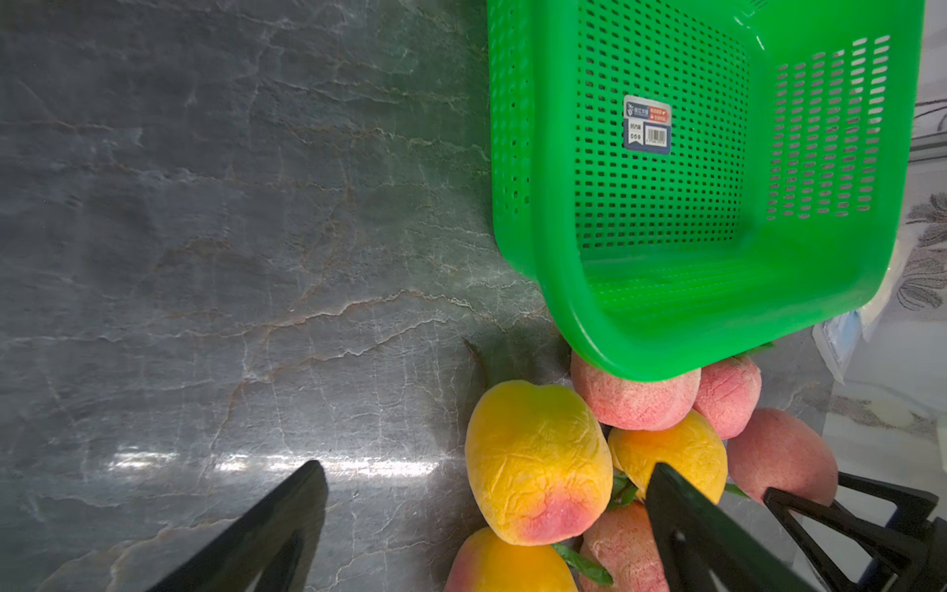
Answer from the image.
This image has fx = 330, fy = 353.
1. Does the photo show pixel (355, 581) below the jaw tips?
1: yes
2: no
1
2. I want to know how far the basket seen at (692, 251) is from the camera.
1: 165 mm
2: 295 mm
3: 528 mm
2
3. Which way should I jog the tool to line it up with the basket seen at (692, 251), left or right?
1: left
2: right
2
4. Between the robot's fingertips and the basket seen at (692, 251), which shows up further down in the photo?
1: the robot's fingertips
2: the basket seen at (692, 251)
1
